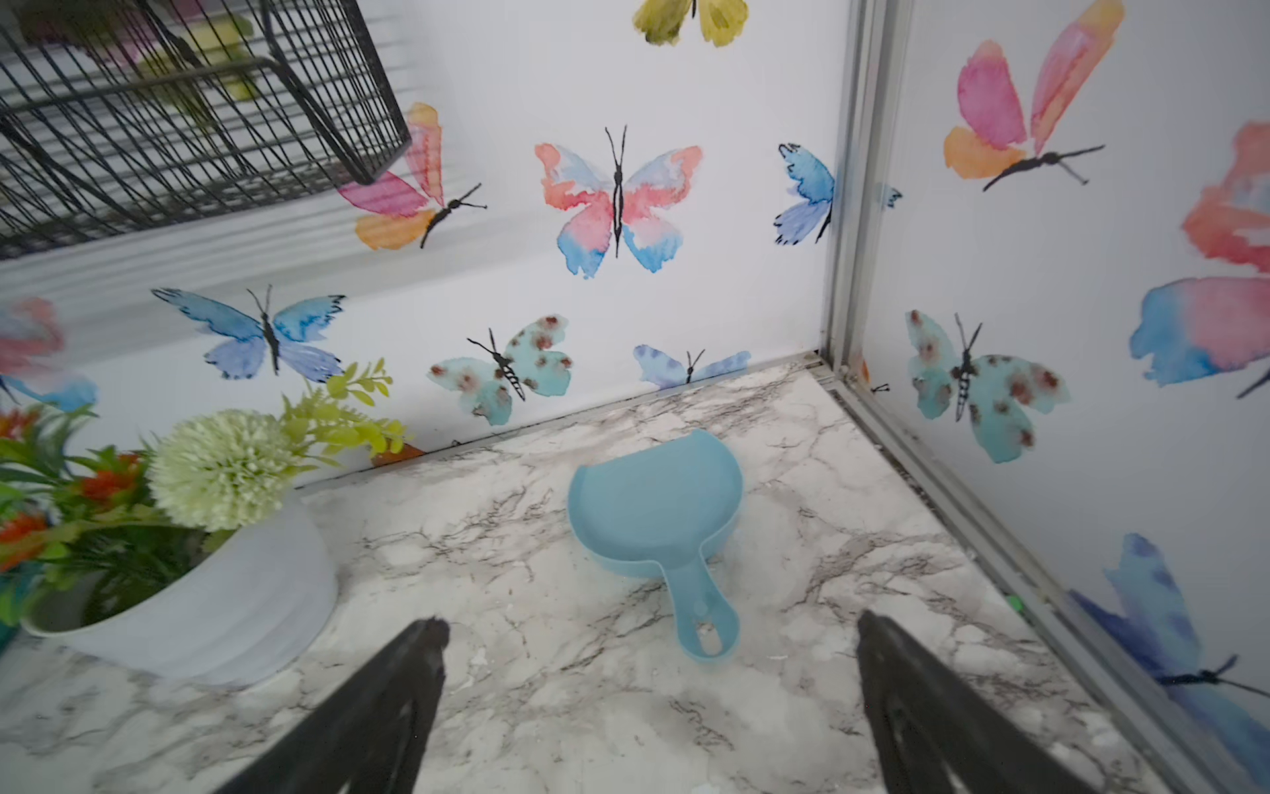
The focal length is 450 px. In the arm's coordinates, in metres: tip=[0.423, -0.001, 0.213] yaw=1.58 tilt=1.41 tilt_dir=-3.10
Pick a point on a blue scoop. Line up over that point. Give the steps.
Blue scoop: pixel (653, 509)
Spot straight below the gripper: below the picture
Error right in the picture ≈ -0.017 m
Error up in the picture ≈ 0.194 m
Picture right, in the arm's axes = (cos(yaw), sin(yaw)) = (cos(1.58), sin(1.58)) = (-0.009, 1.000)
Picture up, in the arm's axes = (-sin(yaw), cos(yaw)) = (-1.000, -0.009)
Move = error right * picture right + error up * picture up = -0.017 * (-0.009, 1.000) + 0.194 * (-1.000, -0.009) = (-0.194, -0.019) m
Target = tip + move = (0.423, -0.001) + (-0.194, -0.019) = (0.229, -0.020) m
Length of the move = sqrt((-0.194)^2 + (-0.019)^2) = 0.195 m
Lined up to begin with (within 0.02 m)? 0.195 >= 0.02, so no
